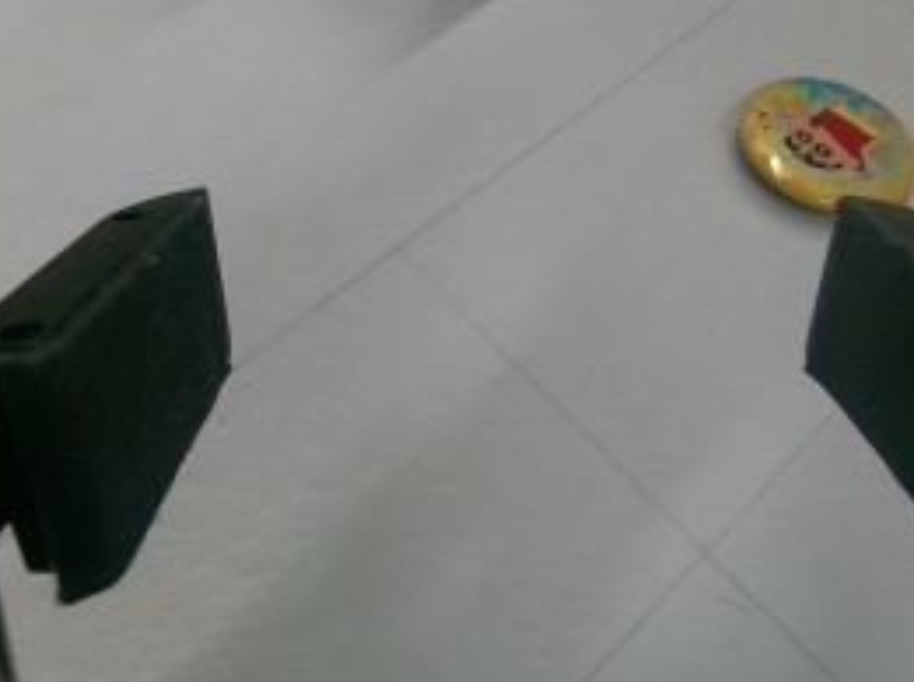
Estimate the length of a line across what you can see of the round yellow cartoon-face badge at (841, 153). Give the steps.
Real size: about 4.2 cm
Edges: (746, 105), (909, 187)
Size in the image = sqrt((909 - 746)^2 + (187 - 105)^2) = 182 px
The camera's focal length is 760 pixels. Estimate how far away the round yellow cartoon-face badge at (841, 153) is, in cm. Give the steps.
Depth = focal length * real size / size in the image = 760 * 4.2 / 182 = 17.5 cm
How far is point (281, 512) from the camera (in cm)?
14.9
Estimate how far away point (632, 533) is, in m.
0.147
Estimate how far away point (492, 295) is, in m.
0.172
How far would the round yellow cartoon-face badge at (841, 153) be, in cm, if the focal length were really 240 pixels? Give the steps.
Depth = focal length * real size / size in the image = 240 * 4.2 / 182 = 5.5 cm
